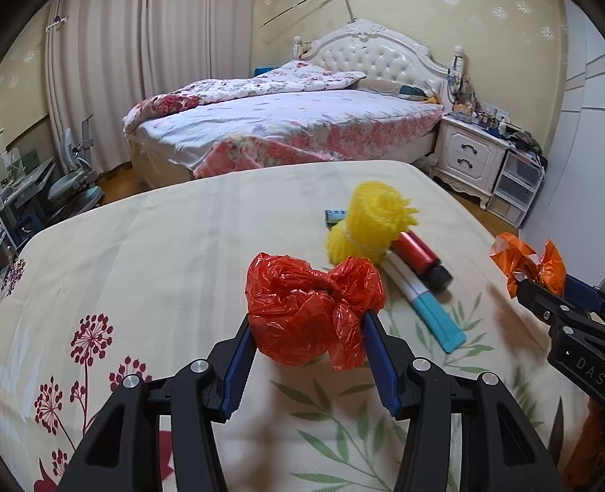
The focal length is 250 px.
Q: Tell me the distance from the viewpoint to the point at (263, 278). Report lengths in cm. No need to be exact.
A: 11 centimeters.
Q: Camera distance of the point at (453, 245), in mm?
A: 221 millimeters.
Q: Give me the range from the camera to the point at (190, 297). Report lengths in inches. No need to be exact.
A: 7 inches.
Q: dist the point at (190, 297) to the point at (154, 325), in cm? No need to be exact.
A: 4 centimeters.
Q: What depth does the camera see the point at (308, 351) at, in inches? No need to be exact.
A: 4 inches.
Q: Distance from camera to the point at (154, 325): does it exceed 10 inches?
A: No.
